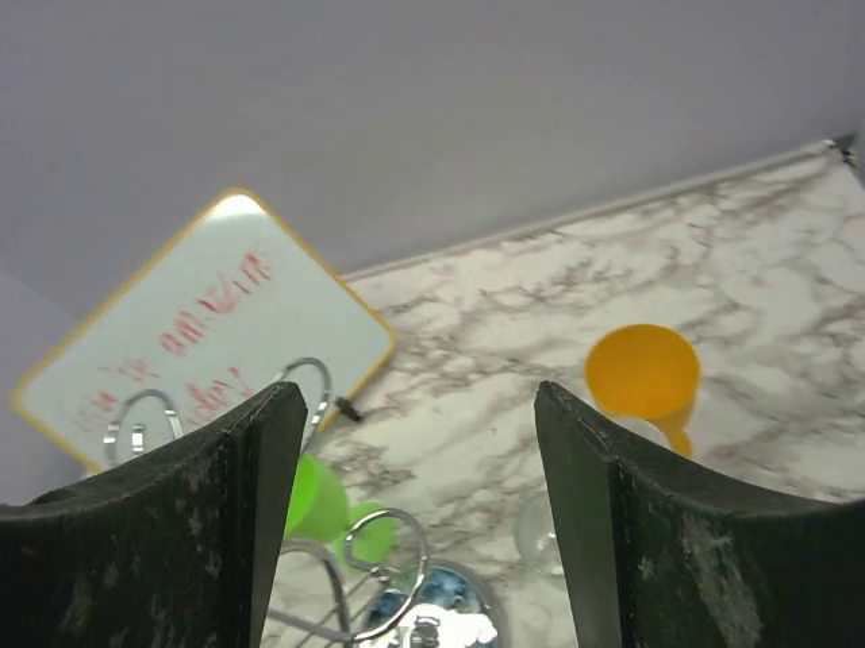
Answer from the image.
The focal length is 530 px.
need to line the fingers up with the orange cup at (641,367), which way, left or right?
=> Relative to my fingers, the orange cup at (641,367) is on my right.
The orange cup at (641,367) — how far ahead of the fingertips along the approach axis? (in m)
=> Ignoring sideways offset, the orange cup at (641,367) is ahead of the fingertips along the gripper's axis by 0.161 m.
